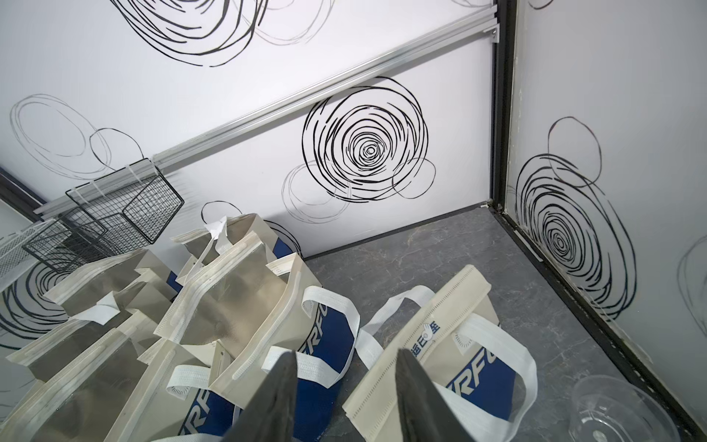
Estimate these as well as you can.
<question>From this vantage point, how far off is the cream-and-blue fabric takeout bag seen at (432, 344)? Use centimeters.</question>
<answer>25.6 cm</answer>
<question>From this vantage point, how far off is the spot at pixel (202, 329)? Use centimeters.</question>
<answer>36.8 cm</answer>
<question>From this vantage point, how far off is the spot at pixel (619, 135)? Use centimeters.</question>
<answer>33.8 cm</answer>
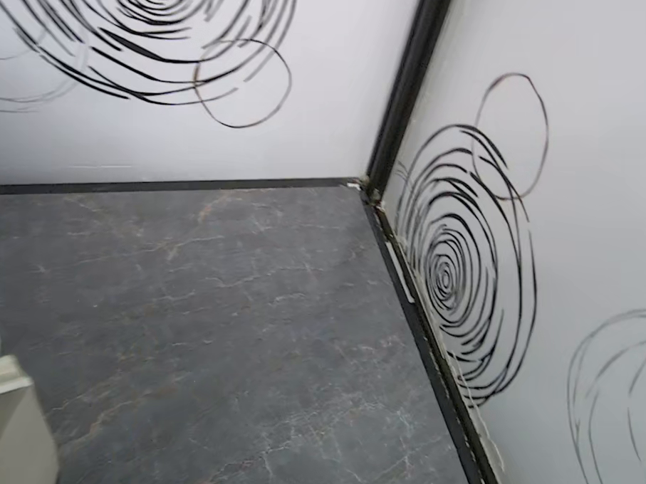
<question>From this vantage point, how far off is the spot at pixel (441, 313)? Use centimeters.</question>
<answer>62.3 cm</answer>
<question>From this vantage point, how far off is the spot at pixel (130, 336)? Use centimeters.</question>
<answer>50.2 cm</answer>
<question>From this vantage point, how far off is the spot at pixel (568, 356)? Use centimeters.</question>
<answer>41.7 cm</answer>
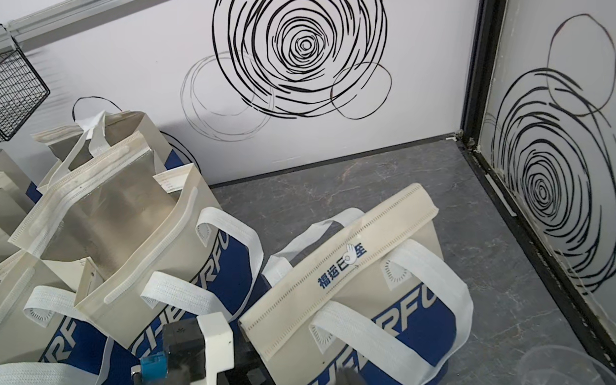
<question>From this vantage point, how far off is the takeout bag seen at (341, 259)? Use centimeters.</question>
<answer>27.7 cm</answer>
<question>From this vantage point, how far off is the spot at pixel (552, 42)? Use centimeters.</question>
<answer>51.1 cm</answer>
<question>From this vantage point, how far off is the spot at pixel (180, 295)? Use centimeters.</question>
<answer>31.5 cm</answer>
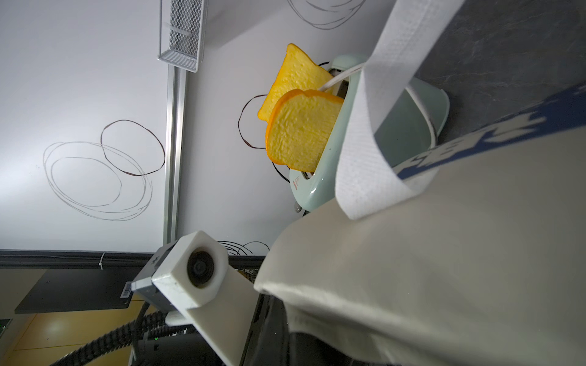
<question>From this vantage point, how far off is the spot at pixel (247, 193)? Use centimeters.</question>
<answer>55.7 cm</answer>
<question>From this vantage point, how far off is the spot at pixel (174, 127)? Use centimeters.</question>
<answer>40.7 cm</answer>
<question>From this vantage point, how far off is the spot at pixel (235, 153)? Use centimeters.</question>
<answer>48.7 cm</answer>
